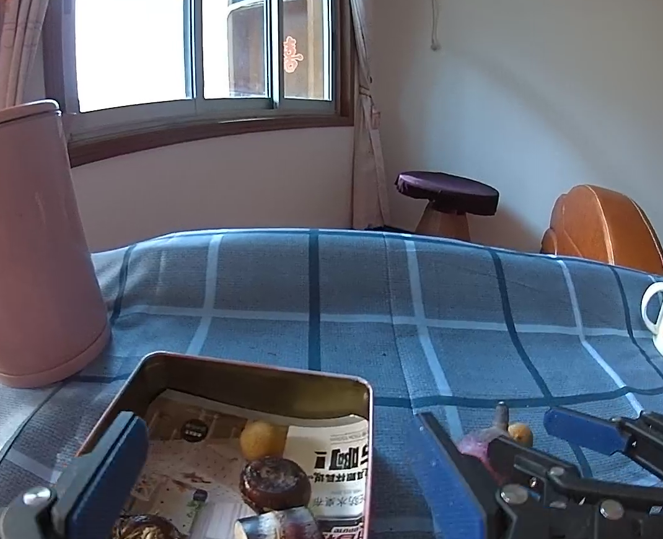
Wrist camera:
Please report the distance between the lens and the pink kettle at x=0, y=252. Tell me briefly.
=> 20.1 cm, roughly.
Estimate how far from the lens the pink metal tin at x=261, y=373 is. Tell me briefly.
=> Looks like 22.5 cm.
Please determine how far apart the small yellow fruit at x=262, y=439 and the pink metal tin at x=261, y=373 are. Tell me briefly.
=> Around 4.3 cm.
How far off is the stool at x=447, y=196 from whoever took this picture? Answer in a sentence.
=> That's 193.7 cm.
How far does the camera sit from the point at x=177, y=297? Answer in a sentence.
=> It's about 35.7 cm away.
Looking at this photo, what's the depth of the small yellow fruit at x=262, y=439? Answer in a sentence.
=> It's about 19.7 cm away.
